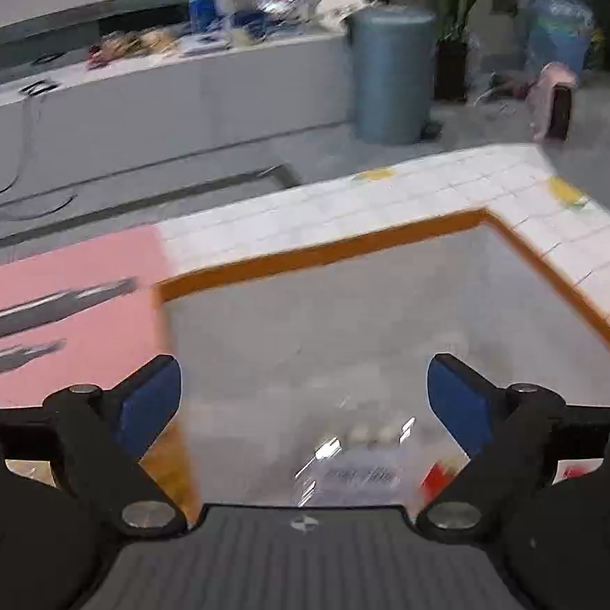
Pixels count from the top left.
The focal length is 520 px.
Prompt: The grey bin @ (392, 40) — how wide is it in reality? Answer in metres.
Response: Approx. 0.24m

